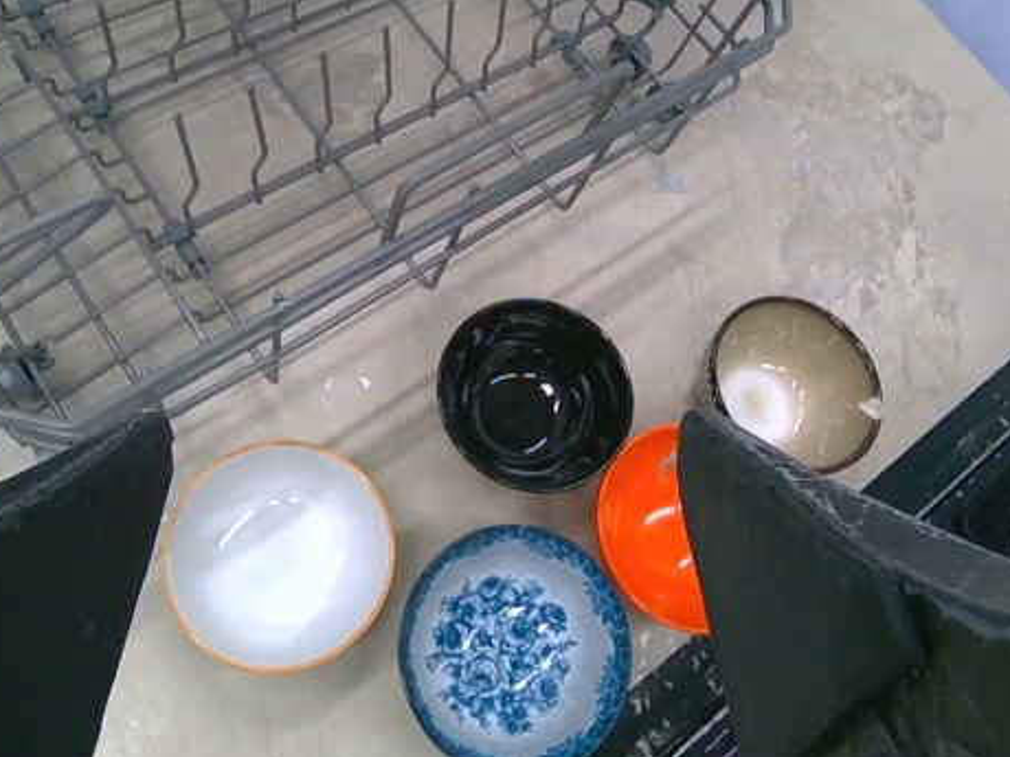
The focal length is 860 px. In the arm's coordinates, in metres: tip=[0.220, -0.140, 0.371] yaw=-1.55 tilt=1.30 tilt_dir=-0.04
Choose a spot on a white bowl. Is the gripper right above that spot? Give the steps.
White bowl: at (279, 540)
Going straight down, the gripper lands at: (324, 620)
Error right in the image ≈ -0.026 m
Error up in the image ≈ 0.041 m
Image right, in the arm's axes = (cos(yaw), sin(yaw)) = (cos(-1.55), sin(-1.55)) = (0.021, -1.000)
Image up, in the arm's axes = (-sin(yaw), cos(yaw)) = (1.000, 0.021)
Move = error right * image right + error up * image up = -0.026 * (0.021, -1.000) + 0.041 * (1.000, 0.021) = (0.040, 0.027) m
Target = tip + move = (0.220, -0.140) + (0.040, 0.027) = (0.260, -0.113) m
Length of the move = sqrt(0.040^2 + 0.027^2) = 0.048 m
Lined up (within 0.02 m)? 0.048 >= 0.02, so no
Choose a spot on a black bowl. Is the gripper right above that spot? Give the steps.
Black bowl: at (534, 382)
Going straight down, the gripper lands at: (324, 620)
Error right in the image ≈ 0.119 m
Error up in the image ≈ 0.138 m
Image right, in the arm's axes = (cos(yaw), sin(yaw)) = (cos(-1.55), sin(-1.55)) = (0.021, -1.000)
Image up, in the arm's axes = (-sin(yaw), cos(yaw)) = (1.000, 0.021)
Move = error right * image right + error up * image up = 0.119 * (0.021, -1.000) + 0.138 * (1.000, 0.021) = (0.140, -0.116) m
Target = tip + move = (0.220, -0.140) + (0.140, -0.116) = (0.360, -0.256) m
Length of the move = sqrt(0.140^2 + (-0.116)^2) = 0.182 m
Lined up (within 0.02 m)? 0.182 >= 0.02, so no
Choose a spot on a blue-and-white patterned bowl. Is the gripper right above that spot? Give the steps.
Blue-and-white patterned bowl: at (514, 628)
Going straight down, the gripper lands at: (324, 620)
Error right in the image ≈ 0.105 m
Error up in the image ≈ -0.002 m
Image right, in the arm's axes = (cos(yaw), sin(yaw)) = (cos(-1.55), sin(-1.55)) = (0.021, -1.000)
Image up, in the arm's axes = (-sin(yaw), cos(yaw)) = (1.000, 0.021)
Move = error right * image right + error up * image up = 0.105 * (0.021, -1.000) + (-0.002) * (1.000, 0.021) = (0.000, -0.105) m
Target = tip + move = (0.220, -0.140) + (0.000, -0.105) = (0.220, -0.245) m
Length of the move = sqrt(0.000^2 + (-0.105)^2) = 0.105 m
Lined up (within 0.02 m)? 0.105 >= 0.02, so no
